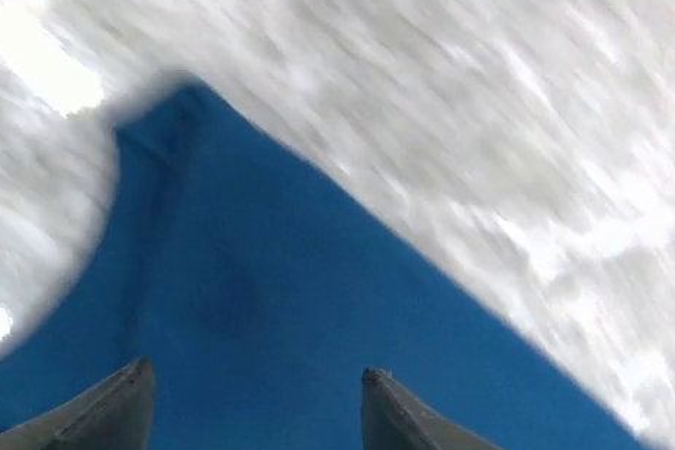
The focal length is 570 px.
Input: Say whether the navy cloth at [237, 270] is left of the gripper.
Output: Yes.
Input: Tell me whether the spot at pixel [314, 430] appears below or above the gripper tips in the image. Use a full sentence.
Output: In the image, the spot at pixel [314, 430] is below the gripper tips.
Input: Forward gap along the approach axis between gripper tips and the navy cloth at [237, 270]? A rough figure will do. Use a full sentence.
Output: Counting only the direction the gripper points, the navy cloth at [237, 270] is ahead of the jaw tips by 9 centimetres.
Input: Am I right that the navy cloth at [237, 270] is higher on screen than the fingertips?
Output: Yes.
